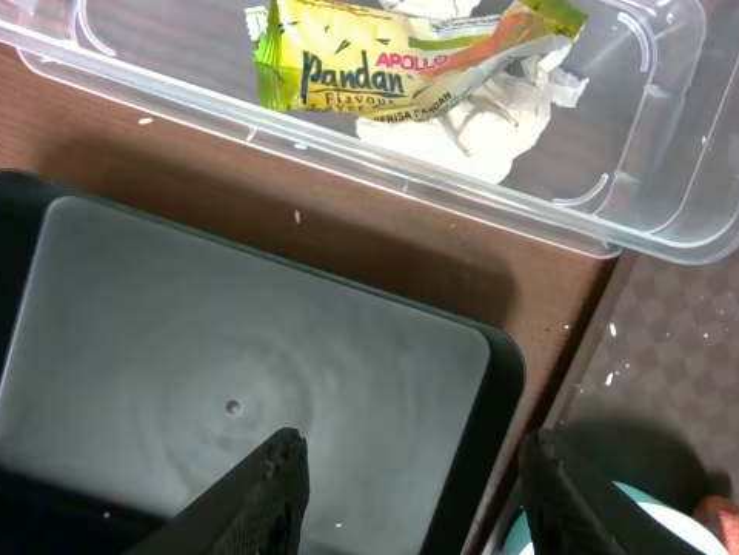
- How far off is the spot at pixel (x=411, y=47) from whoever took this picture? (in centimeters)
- About 21.0 cm from the camera.
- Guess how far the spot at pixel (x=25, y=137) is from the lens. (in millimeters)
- It's about 280 mm away.
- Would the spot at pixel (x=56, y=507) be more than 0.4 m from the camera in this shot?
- no
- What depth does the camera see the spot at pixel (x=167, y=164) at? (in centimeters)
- The spot at pixel (x=167, y=164) sits about 27.5 cm away.
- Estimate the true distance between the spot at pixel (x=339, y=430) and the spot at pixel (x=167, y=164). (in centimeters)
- I get 17.0 cm.
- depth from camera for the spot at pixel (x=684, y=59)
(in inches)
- Roughly 9.5 in from the viewpoint.
